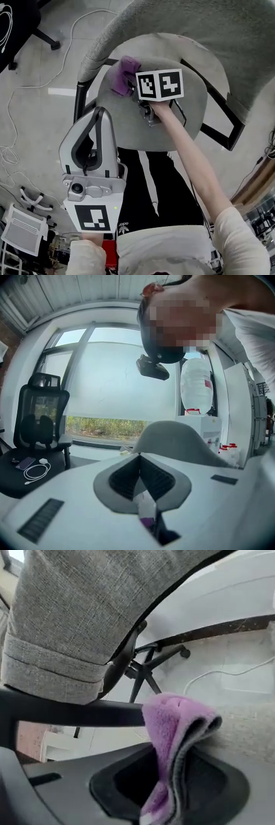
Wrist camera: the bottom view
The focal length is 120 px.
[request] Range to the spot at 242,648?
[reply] Looks like 17.3 inches.
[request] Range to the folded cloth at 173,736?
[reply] Looks like 3.5 inches.
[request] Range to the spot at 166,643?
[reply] Looks like 38.6 inches.
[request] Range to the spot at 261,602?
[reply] Looks like 10.0 inches.
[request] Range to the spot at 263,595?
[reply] Looks like 8.8 inches.
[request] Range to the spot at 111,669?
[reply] Looks like 20.3 inches.
